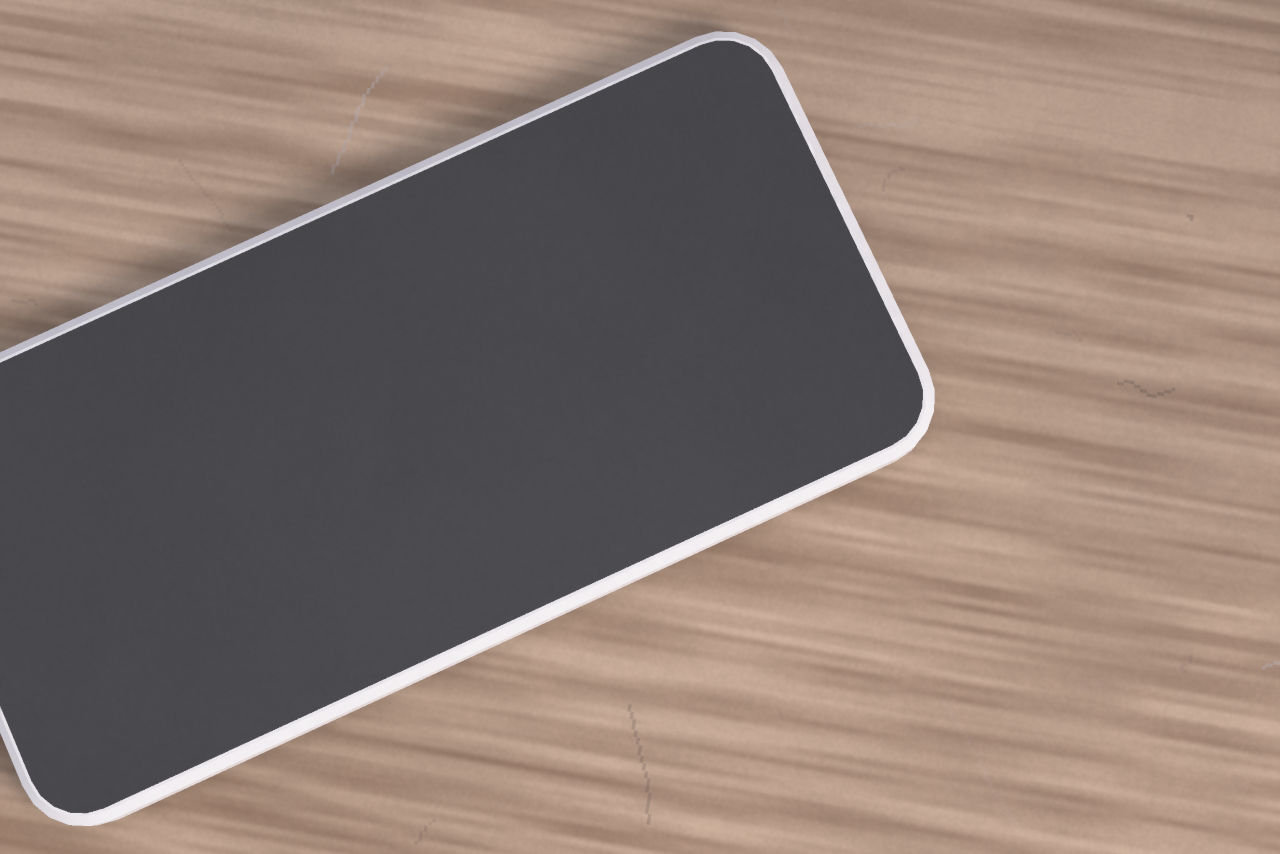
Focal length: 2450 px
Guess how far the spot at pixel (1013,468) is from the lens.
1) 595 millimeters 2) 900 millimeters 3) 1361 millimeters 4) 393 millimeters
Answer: 4
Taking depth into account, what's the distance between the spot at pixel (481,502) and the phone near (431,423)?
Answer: 15 millimeters
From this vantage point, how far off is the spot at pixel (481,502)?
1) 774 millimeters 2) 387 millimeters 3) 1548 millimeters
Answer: 2
